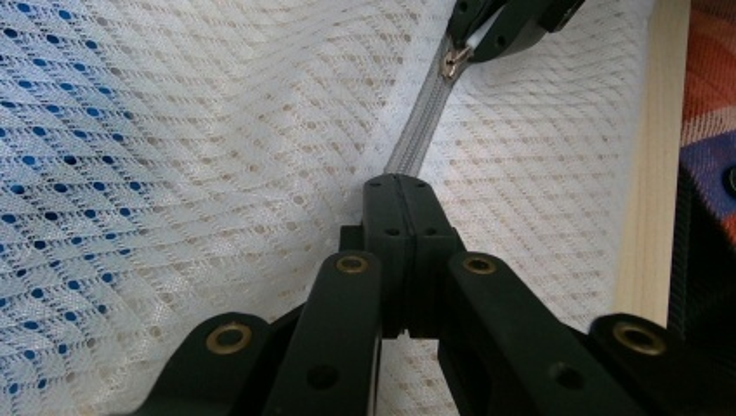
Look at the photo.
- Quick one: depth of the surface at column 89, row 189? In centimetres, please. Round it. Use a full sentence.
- Measured from the camera, the surface at column 89, row 189 is 10 centimetres away.
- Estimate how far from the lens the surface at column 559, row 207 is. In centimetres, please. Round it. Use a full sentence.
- The distance between the camera and the surface at column 559, row 207 comes out to 13 centimetres.
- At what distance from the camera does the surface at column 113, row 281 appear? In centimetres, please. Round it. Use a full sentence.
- The surface at column 113, row 281 lies at roughly 10 centimetres from the camera.
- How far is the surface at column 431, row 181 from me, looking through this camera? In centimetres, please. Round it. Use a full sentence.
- The scene depth at the surface at column 431, row 181 is 11 centimetres.
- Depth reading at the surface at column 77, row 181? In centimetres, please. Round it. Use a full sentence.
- Measured from the camera, the surface at column 77, row 181 is 10 centimetres away.
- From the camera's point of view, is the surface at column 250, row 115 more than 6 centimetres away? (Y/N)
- Y.
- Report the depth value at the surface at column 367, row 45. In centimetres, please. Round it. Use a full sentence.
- The z-distance from the camera to the surface at column 367, row 45 is 12 centimetres.
